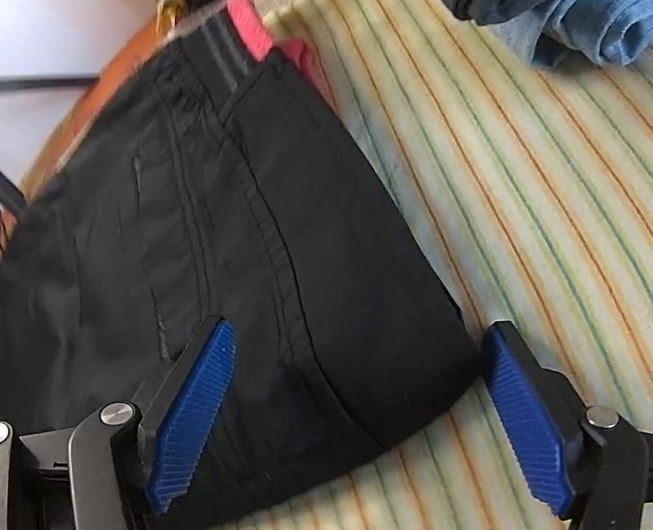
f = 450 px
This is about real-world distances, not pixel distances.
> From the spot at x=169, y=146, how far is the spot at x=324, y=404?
141mm
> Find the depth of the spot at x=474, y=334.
117mm
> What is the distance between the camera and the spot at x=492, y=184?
123mm
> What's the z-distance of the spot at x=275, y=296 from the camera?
142mm
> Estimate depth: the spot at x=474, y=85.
133mm
